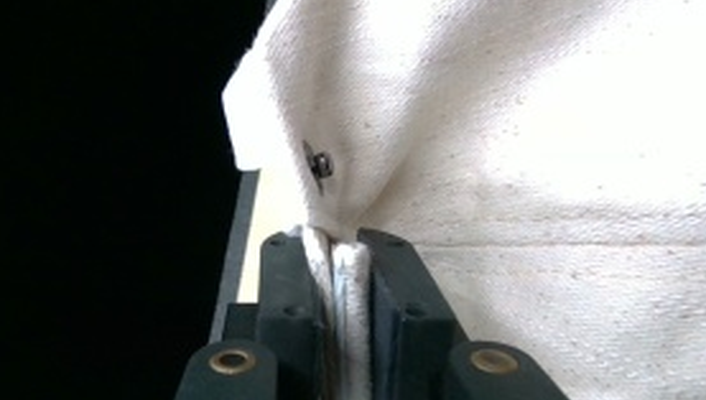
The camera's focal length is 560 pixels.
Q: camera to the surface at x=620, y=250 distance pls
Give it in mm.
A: 170
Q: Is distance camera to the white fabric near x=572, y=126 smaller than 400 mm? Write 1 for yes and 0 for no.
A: 1
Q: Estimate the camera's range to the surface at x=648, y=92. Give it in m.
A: 0.173
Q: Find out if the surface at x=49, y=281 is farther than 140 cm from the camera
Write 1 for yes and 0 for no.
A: 0
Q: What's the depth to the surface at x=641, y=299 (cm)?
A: 16.6
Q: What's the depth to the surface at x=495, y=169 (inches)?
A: 6.9
